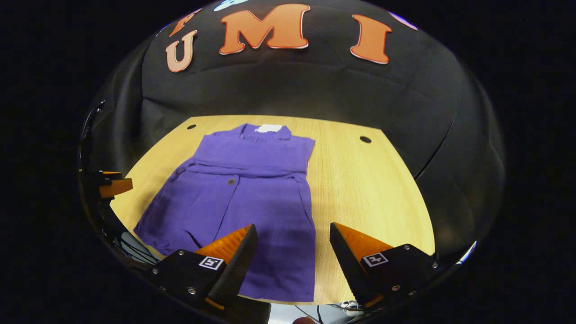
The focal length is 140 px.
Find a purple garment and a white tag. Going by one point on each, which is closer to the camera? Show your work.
Purple garment: at (236, 187), depth ~ 30.6 cm
White tag: at (267, 127), depth ~ 55.5 cm
Compare the depths: 30.6 < 55.5
Closer: purple garment
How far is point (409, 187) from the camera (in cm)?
33.5
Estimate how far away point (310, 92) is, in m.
0.523
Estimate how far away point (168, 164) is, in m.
0.367
